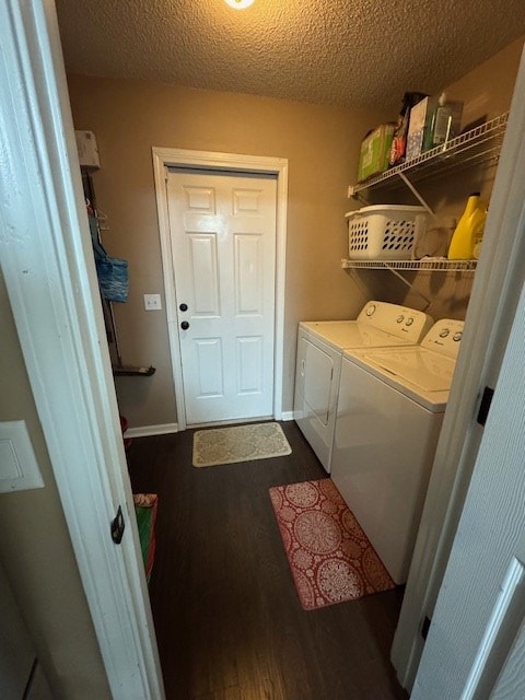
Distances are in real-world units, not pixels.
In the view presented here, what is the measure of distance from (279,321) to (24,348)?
2105 mm

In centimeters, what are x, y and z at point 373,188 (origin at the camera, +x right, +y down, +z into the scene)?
(88, -128, 225)

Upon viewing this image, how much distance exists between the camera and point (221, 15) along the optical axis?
52.6 inches

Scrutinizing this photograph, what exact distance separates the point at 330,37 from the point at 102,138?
1.49 metres

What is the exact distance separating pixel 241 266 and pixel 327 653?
225cm

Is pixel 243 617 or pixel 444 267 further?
pixel 444 267

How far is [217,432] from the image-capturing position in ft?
8.23

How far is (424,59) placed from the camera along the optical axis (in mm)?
1611

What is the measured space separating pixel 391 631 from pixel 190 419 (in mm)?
1894

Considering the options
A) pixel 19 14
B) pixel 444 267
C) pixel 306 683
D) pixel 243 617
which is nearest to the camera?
pixel 19 14

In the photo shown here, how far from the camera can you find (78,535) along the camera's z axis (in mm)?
489

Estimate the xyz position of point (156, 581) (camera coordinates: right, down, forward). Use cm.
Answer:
(-50, 110, 135)

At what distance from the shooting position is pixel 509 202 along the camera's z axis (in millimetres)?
590

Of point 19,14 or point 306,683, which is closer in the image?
point 19,14

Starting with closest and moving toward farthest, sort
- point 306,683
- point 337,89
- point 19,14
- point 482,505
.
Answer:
point 19,14
point 482,505
point 306,683
point 337,89

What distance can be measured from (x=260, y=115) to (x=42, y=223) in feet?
7.36

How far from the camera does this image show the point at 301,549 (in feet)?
4.91

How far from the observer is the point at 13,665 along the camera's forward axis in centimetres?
47

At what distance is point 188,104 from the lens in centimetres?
191

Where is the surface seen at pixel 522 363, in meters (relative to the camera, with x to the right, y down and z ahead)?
(0.39, 0.02, 0.42)

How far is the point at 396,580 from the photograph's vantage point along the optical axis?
1323 millimetres

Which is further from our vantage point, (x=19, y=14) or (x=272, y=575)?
(x=272, y=575)

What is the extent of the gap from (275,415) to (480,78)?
8.81ft
